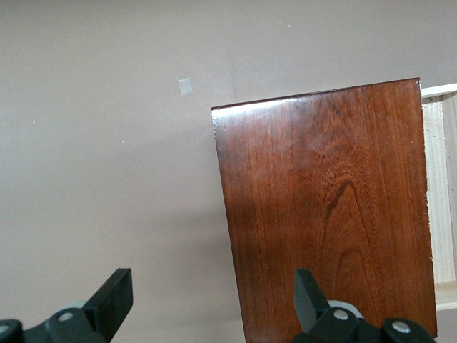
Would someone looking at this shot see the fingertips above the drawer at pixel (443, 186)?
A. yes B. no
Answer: B
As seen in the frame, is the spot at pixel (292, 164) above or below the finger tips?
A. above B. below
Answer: A
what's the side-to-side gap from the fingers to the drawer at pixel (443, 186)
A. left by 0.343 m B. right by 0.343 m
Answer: B
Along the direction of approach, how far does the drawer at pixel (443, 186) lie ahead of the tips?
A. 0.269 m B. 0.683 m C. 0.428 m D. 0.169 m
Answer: A
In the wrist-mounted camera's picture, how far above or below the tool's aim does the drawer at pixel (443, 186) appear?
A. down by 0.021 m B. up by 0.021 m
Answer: B
